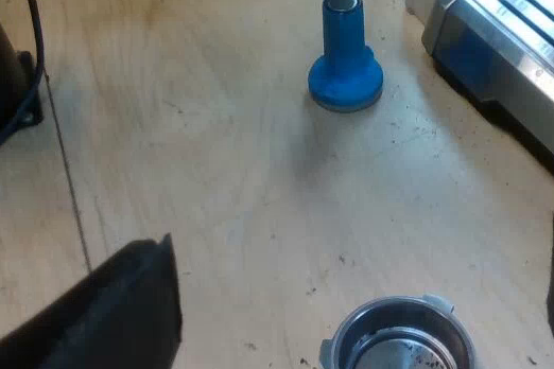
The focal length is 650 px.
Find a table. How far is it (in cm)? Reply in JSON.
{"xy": [191, 75], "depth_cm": 45.5}
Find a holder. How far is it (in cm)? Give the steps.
Position in the image: (398, 343)
Opposite edges: (334, 334), (467, 334)
Size in pixels = 467 - 334 = 133 px
Real size ≈ 5.6 cm
Depth = focal length * real size / size in pixels = 650 * 5.6 / 133 = 27.4 cm
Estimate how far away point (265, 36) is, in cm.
48.4
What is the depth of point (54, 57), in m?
0.473
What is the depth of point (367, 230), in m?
0.359
